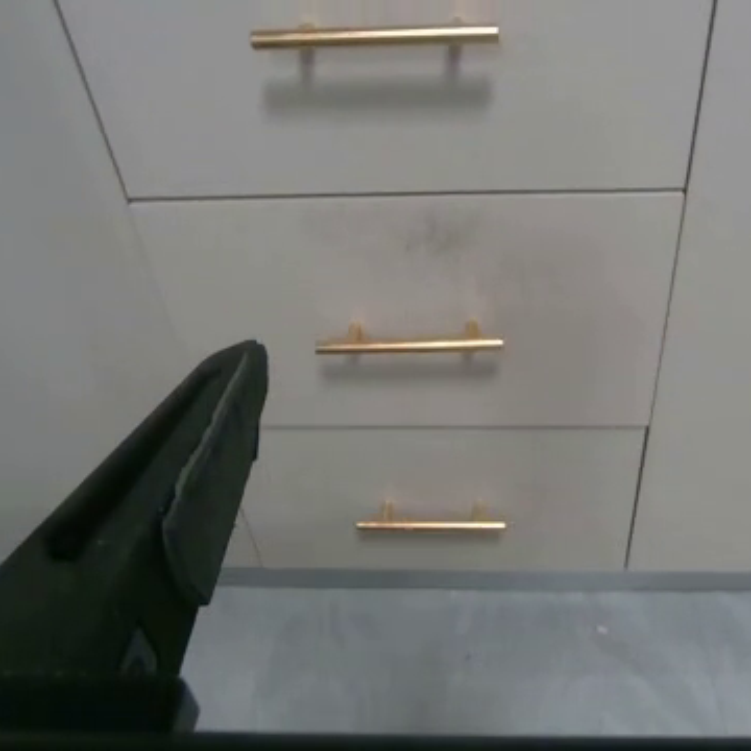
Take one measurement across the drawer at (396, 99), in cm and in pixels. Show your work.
Actual size ≈ 40.0 cm
Endpoints: (94, 99), (695, 99)
Size in the image = 695 − 94 = 601 px
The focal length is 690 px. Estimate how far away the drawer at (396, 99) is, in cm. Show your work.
Depth = focal length × actual size / size in the image = 690 × 40.0 / 601 = 45.9 cm
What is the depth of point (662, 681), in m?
0.724
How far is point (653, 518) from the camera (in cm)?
74.1
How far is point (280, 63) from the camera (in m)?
0.439
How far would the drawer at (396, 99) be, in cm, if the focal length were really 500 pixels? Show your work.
Depth = focal length × actual size / size in the image = 500 × 40.0 / 601 = 33.3 cm
